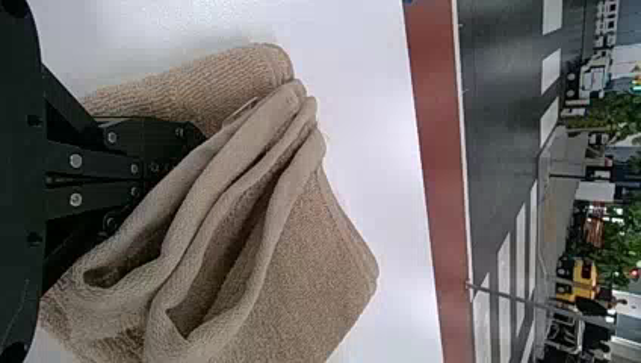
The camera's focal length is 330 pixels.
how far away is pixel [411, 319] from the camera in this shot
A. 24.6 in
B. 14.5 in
B
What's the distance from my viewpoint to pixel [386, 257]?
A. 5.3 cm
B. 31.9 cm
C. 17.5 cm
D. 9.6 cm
B
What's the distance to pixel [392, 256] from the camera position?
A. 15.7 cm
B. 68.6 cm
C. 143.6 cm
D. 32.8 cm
D
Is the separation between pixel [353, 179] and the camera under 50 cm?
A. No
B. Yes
B
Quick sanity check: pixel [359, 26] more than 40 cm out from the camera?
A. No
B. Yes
A
